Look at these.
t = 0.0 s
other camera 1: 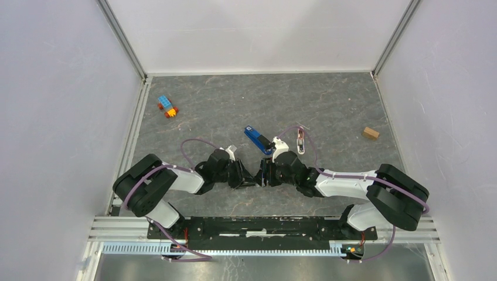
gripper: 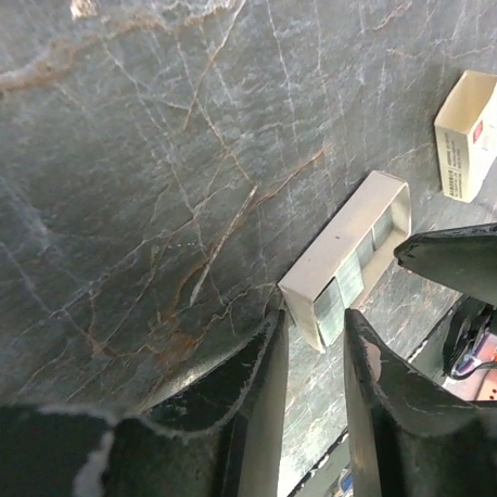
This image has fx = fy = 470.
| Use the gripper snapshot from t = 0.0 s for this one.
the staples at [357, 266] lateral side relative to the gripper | right |
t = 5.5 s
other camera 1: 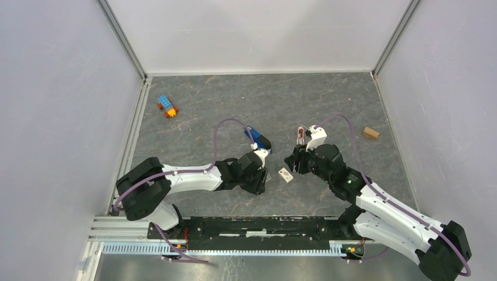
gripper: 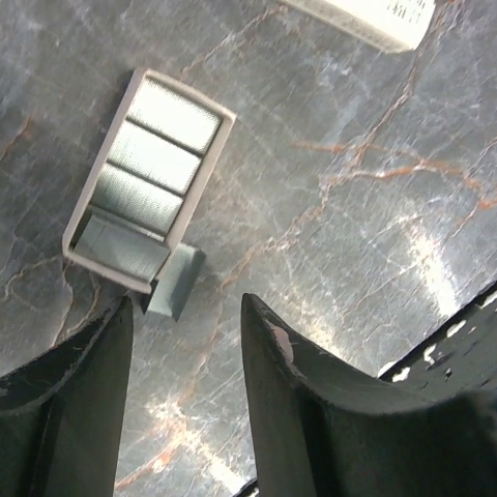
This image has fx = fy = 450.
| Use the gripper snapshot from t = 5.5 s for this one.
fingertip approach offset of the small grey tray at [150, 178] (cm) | 2.1 |
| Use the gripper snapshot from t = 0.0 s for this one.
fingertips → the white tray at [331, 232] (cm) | 2.9 |
